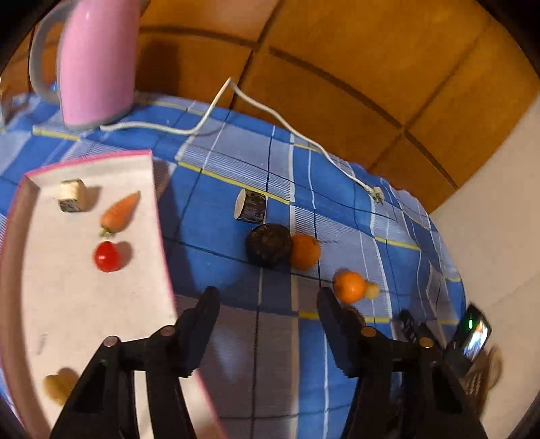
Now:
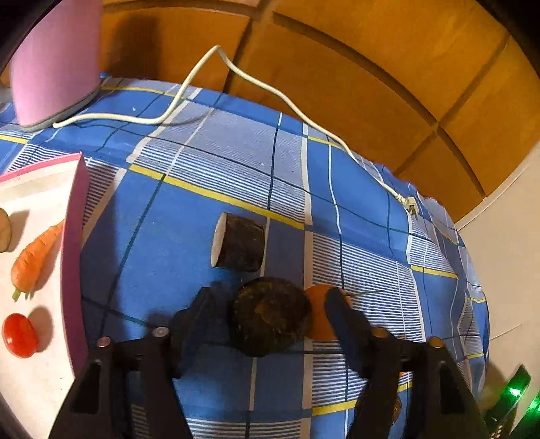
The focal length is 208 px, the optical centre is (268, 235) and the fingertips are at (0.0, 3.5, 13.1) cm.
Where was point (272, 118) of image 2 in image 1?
[268, 130]
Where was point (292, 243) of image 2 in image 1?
[281, 211]
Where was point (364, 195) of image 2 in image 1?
[336, 185]
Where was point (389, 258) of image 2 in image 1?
[354, 228]
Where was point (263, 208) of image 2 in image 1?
[263, 190]
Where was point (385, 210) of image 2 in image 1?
[351, 196]
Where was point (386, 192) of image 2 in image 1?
[354, 183]
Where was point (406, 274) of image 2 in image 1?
[369, 241]
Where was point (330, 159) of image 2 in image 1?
[310, 160]
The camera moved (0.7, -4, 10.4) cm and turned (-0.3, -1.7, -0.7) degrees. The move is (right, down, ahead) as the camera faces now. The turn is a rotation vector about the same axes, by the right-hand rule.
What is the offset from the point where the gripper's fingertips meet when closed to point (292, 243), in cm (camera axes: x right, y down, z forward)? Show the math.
Match in image 1: (281, 211)
Lens distortion: small
With the camera's turn undone = (281, 211) rotated by (0.3, 1.7, 0.7) degrees = (288, 210)
Parallax in y = 210 − 243 = -33 px
Pixels from centre = 210 − 235 = -25 px
Depth = (focal length × move down − pixels from centre × move ahead) / parallax = (208 × (-4) − (-25) × 10.4) / (-33) = (-832 − (-260)) / (-33) = -572 / (-33) = 17.3 cm
Right of the camera = (x − centre x) × depth / focal length = (292 − 268) × 17.3 / 208 = 2.0 cm
Down from the camera = (y − centre y) × depth / focal length = (243 − 235) × 17.3 / 208 = 0.7 cm
From the fingertips = (right, down, depth) − fingertips = (2.0, 0.7, 17.3) − (0.0, 3.5, 13.1) = (2.0, -2.8, 4.2) cm
Between the fingers? no
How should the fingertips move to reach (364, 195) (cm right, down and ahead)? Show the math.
Match in image 1: (336, 185)
Lens distortion: too large to triangulate
Depth by eye ≈ 25.2 cm
Right of the camera ≈ 12.9 cm
Down from the camera ≈ -5.3 cm
From the fingertips = (right, down, depth) − fingertips = (12.9, -5.3, 25.2) − (0.0, 3.5, 13.1) = (12.9, -8.8, 12.1) cm
Between the fingers? no
